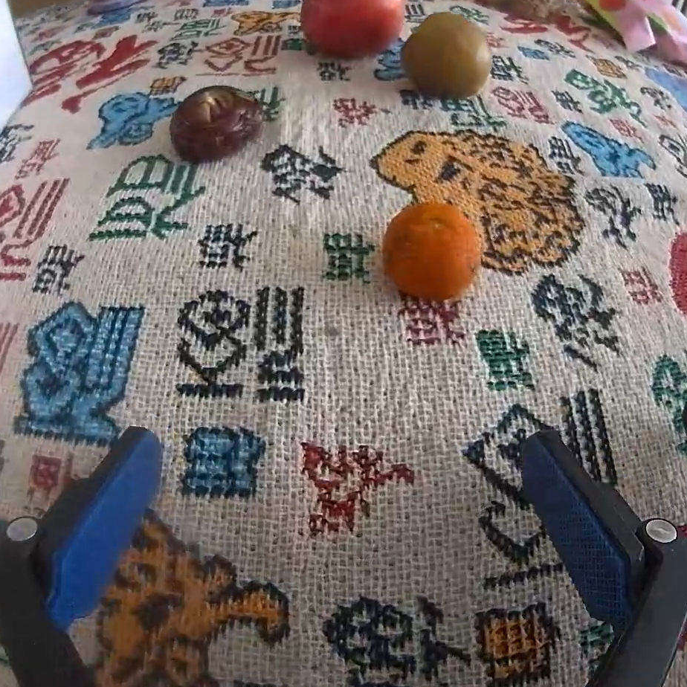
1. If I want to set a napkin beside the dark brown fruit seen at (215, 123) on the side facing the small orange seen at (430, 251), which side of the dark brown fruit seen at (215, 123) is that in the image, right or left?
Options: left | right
right
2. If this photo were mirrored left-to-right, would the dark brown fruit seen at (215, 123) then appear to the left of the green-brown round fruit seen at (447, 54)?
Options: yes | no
no
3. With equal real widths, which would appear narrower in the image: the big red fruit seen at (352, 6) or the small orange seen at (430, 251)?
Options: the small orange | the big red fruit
the big red fruit
